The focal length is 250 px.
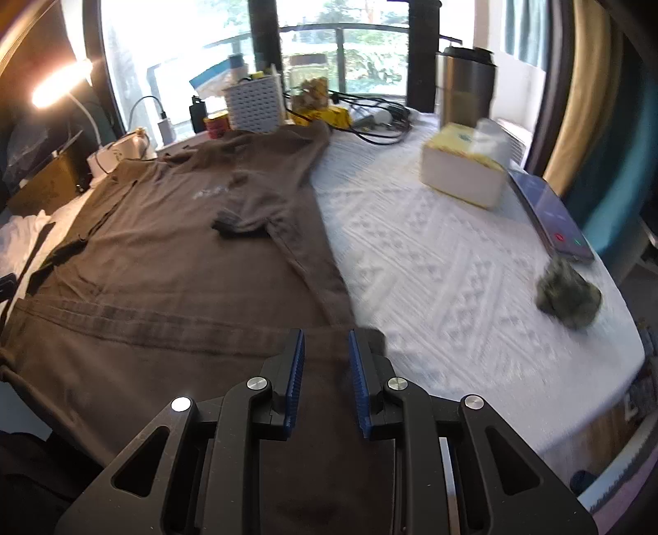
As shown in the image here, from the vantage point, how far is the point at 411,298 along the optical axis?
0.17 metres

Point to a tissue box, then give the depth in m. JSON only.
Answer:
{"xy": [461, 173], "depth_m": 0.215}

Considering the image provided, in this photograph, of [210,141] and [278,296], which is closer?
[278,296]

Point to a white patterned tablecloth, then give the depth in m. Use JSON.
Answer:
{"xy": [432, 263], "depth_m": 0.184}

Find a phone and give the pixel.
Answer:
(551, 218)

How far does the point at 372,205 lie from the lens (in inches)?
9.44

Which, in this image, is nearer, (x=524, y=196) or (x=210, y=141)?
(x=524, y=196)

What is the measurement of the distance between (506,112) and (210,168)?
92.48 inches

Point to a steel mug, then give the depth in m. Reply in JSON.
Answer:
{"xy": [465, 86], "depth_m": 0.231}

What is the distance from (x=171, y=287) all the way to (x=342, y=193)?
18.9 centimetres

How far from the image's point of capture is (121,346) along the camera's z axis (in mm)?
147

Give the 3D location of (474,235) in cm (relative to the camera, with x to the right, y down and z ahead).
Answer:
(13.5, -3.1, 20.1)

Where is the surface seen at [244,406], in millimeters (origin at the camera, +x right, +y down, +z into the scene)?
(-25, 42, 67)

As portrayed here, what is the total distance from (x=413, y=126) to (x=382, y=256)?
0.35 meters

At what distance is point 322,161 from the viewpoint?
0.31 meters

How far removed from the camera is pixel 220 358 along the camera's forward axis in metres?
0.14

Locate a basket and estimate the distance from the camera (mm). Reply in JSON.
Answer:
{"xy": [255, 103], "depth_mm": 353}

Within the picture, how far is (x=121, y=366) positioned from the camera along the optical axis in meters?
0.14

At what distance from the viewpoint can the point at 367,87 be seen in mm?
1649

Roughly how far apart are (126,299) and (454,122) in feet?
1.45

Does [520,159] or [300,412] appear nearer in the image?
[300,412]

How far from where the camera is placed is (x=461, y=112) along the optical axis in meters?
0.26
